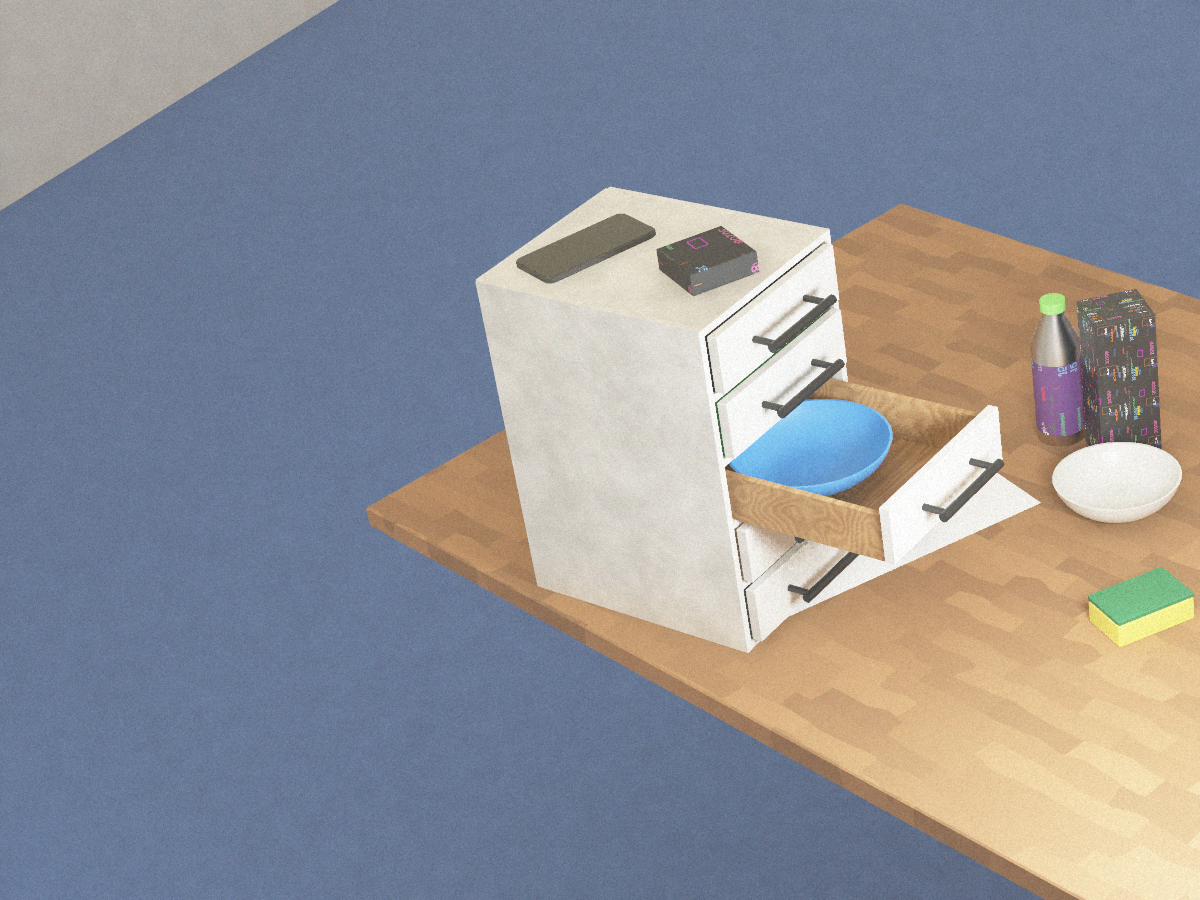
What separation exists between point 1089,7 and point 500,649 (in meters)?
2.866

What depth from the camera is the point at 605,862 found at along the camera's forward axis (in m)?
3.855

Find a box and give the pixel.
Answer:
(707, 260)

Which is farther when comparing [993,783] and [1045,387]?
[1045,387]

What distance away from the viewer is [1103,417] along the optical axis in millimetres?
2981

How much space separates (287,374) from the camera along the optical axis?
5374mm

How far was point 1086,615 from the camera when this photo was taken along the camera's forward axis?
109.26 inches

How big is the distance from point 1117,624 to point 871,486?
0.302 metres

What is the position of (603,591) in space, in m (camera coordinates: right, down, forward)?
(0.004, 0.164, 2.919)

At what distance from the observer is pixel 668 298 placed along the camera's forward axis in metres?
2.678

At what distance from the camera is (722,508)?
2717 millimetres

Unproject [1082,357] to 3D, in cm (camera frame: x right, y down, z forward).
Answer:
(57.7, -11.1, 300.4)

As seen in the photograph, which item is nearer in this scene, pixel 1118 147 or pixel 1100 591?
pixel 1100 591

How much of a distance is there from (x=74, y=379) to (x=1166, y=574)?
10.778 feet

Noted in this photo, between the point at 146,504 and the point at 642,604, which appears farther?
the point at 146,504

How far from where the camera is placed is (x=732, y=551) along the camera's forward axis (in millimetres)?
2743

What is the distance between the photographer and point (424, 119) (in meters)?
6.442

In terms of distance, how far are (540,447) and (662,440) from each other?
7.56 inches

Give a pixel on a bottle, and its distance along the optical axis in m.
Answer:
(1057, 376), 3.025 m
